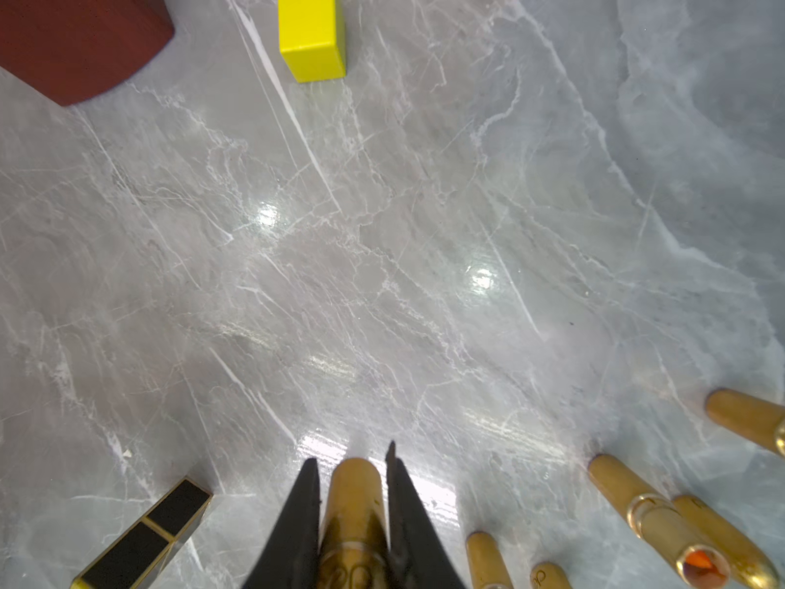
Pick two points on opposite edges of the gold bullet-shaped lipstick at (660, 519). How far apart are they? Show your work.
Physical size: about 1.8 cm
Endpoints: (642, 538), (674, 506)
Size in pixels = sqrt((674 - 642)^2 + (538 - 506)^2) = 45 px
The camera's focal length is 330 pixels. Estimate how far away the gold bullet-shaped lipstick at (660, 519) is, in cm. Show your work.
Distance from the camera = focal length * physical size / size in pixels = 330 * 1.8 / 45 = 13.2 cm
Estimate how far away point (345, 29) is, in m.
0.191
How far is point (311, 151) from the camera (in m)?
0.196
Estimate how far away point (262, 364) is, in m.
0.204
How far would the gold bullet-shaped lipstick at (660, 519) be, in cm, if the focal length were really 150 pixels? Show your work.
Distance from the camera = focal length * physical size / size in pixels = 150 * 1.8 / 45 = 6.0 cm
